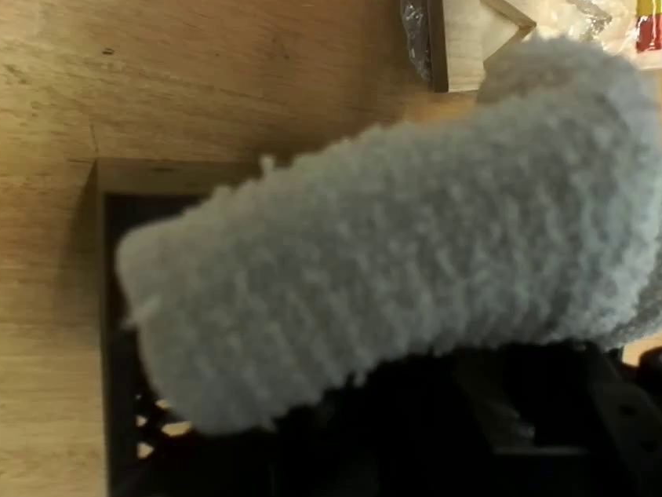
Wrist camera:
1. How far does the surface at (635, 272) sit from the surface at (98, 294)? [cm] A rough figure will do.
approximately 20 centimetres
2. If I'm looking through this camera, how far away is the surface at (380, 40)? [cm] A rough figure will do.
approximately 26 centimetres
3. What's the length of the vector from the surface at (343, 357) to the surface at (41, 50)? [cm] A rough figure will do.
approximately 18 centimetres
